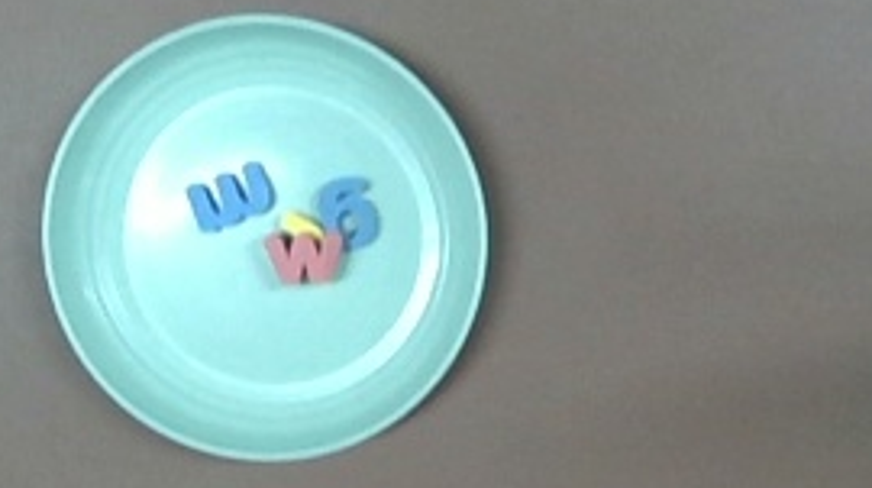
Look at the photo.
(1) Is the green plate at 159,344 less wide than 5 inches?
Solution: no
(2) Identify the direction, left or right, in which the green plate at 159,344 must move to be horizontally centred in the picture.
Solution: right
